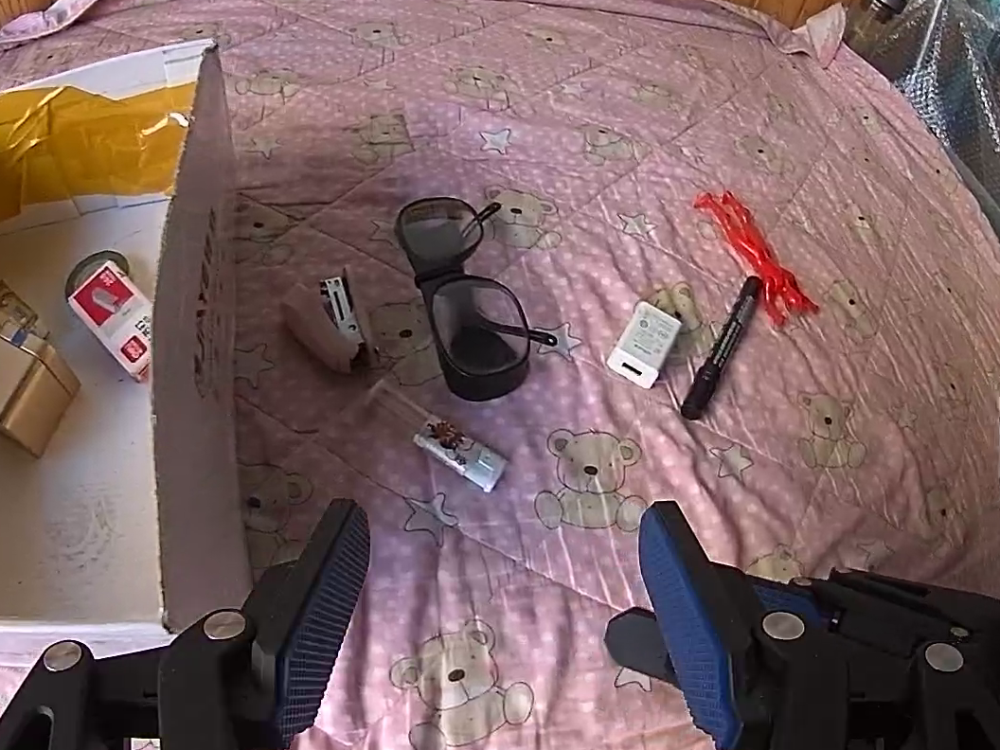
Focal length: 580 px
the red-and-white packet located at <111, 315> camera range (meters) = 0.28
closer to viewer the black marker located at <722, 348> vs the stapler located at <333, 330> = stapler
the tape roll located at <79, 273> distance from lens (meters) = 0.30
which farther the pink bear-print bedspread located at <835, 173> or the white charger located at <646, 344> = pink bear-print bedspread
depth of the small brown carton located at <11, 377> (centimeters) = 22
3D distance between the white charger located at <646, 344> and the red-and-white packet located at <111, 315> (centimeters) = 31
